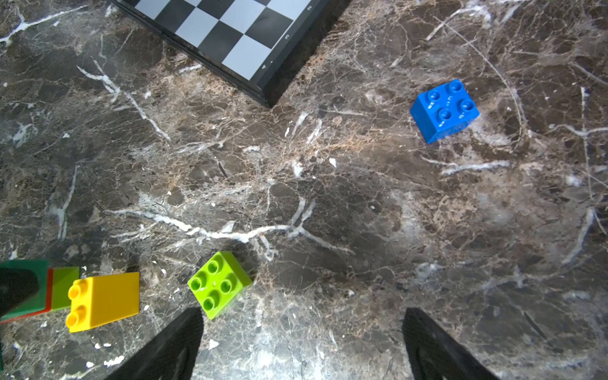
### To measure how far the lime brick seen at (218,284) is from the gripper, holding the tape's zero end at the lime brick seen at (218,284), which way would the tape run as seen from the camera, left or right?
Right.

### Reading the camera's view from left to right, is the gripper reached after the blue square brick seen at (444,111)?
No.

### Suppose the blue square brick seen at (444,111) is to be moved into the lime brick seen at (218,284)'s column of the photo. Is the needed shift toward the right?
No.

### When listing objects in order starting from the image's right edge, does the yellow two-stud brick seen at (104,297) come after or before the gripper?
After.

